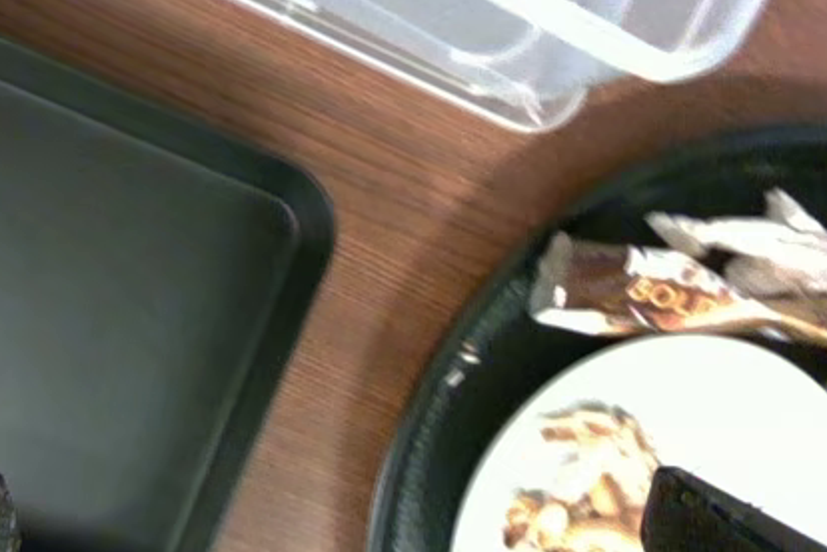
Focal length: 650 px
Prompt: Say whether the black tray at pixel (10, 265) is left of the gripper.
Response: Yes.

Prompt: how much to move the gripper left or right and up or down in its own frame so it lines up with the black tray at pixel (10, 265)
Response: 12.1 cm to the left, 3.0 cm down.

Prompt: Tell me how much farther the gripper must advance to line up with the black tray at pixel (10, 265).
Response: 14.7 cm.

